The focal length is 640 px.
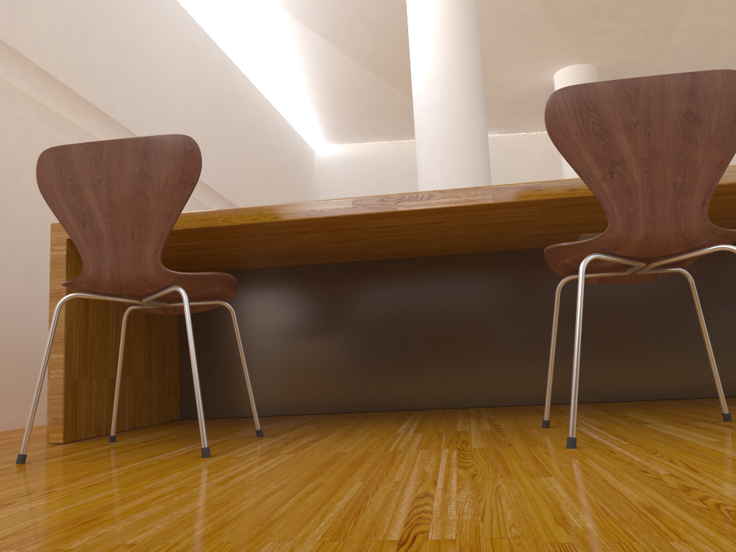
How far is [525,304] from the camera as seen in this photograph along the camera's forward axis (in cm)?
229

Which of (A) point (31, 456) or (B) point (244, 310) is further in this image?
(B) point (244, 310)

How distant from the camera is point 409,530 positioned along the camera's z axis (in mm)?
640

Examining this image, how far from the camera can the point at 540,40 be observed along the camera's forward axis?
5803 millimetres

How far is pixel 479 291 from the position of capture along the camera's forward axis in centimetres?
232

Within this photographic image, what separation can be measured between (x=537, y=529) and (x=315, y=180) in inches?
302

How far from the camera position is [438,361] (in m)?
2.31

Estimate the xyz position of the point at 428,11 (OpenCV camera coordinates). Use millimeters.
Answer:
(354, -1544, 3715)

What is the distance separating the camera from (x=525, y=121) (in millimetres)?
7634

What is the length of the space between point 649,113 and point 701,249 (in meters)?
0.28

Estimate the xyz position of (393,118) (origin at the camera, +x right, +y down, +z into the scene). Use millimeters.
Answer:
(299, -1843, 7481)

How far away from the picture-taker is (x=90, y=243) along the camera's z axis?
1416 millimetres

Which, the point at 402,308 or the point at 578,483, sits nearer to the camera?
the point at 578,483

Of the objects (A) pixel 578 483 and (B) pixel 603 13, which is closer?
(A) pixel 578 483

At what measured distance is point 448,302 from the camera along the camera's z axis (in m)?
2.33

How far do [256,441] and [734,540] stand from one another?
3.78 feet

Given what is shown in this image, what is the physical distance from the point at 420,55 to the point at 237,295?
2039mm

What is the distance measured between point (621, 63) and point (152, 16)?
15.1 ft

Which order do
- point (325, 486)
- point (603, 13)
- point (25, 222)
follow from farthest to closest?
point (603, 13) → point (25, 222) → point (325, 486)

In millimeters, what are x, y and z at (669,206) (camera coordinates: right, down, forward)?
(576, -133, 1218)

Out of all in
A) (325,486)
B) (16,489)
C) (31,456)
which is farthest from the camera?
(31,456)

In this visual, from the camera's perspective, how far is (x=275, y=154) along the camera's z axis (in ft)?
20.6

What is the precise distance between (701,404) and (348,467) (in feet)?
4.50
